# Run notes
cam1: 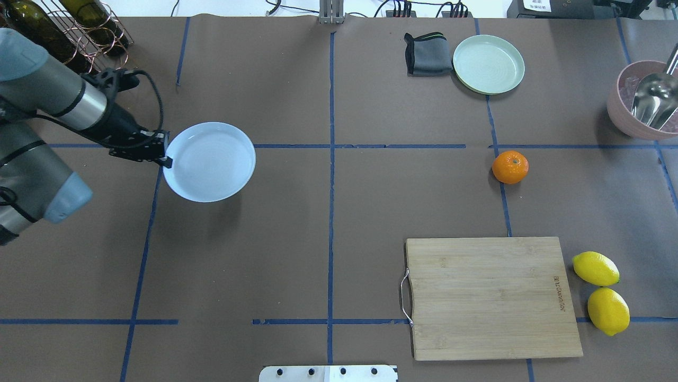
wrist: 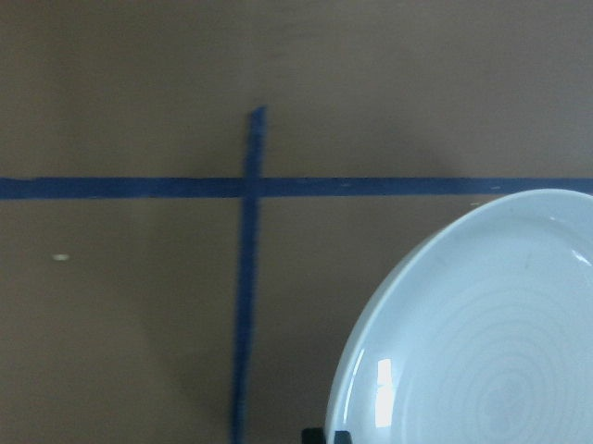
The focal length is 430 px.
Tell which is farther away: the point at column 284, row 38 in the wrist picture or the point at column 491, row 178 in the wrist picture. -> the point at column 491, row 178 in the wrist picture
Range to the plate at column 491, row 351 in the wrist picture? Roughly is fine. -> 19 centimetres
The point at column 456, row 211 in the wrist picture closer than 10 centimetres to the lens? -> no
